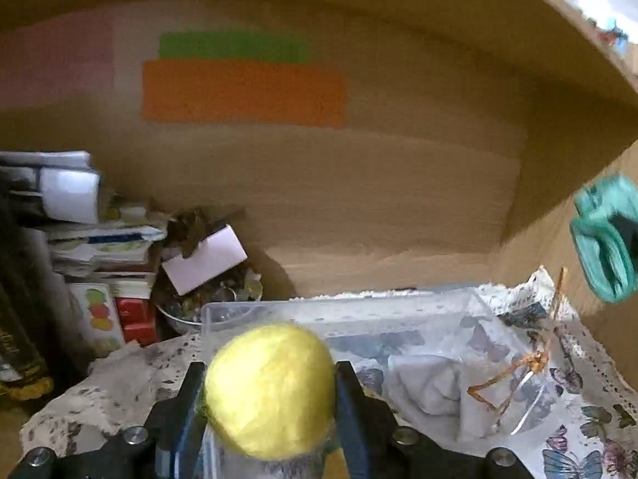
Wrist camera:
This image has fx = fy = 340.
Input: Give the depth of the dark wine bottle relative to the camera.
Output: Estimated at 16.0 cm.
Input: what is distance between the yellow ball at (270, 388) and the dark wine bottle at (12, 311)
Output: I get 16.8 cm.
Input: Can you tell how far the yellow ball is from the camera?
Output: 9.7 cm from the camera.
Input: Planning a pinch grasp on the yellow ball: how wide is it?
Output: 4.1 cm or so.
